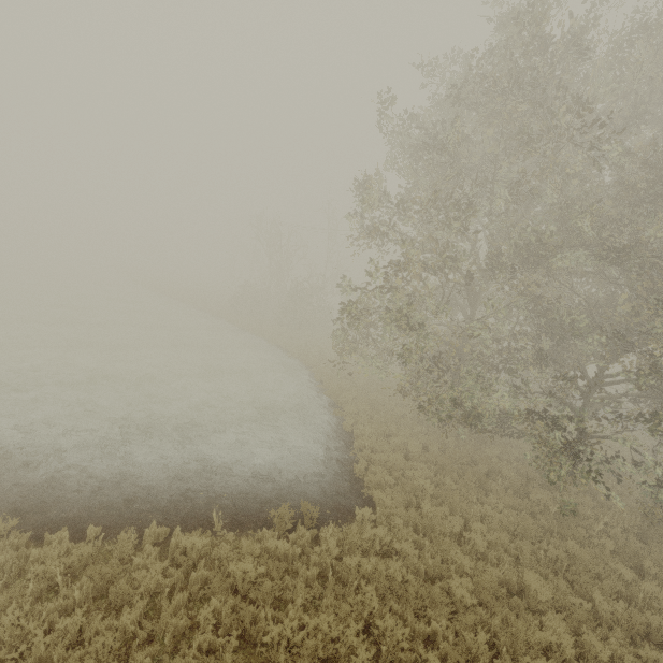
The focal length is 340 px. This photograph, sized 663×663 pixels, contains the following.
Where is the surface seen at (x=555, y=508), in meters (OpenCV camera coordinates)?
(6.87, 5.46, 10.49)

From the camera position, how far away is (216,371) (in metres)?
19.4

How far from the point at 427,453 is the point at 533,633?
6509mm

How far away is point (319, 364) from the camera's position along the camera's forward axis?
2252 centimetres

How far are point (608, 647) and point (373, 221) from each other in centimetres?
1250

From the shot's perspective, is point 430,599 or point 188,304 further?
point 188,304

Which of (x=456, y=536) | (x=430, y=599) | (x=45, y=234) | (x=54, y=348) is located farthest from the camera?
(x=45, y=234)

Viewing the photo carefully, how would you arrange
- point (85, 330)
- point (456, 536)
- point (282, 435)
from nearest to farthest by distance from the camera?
point (456, 536) → point (282, 435) → point (85, 330)

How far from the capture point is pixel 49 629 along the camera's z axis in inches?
204

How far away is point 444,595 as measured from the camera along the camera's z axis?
22.4 feet

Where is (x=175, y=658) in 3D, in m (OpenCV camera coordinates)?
(-2.36, 4.95, 5.14)

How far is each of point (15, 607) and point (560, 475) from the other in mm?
12071

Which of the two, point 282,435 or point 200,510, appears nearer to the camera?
point 200,510

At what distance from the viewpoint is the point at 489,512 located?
32.3ft

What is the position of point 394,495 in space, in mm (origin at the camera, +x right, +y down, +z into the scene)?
(1849, 4809, 9970)

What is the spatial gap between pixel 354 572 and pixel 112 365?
610 inches

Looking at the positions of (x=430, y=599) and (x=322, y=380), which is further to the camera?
(x=322, y=380)

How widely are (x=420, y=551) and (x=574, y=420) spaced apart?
5.81 meters

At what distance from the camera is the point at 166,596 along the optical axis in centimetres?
602

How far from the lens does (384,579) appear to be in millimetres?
6735

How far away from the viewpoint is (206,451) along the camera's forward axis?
10905mm

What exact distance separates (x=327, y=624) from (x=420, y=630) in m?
1.91

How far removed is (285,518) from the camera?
7770 mm
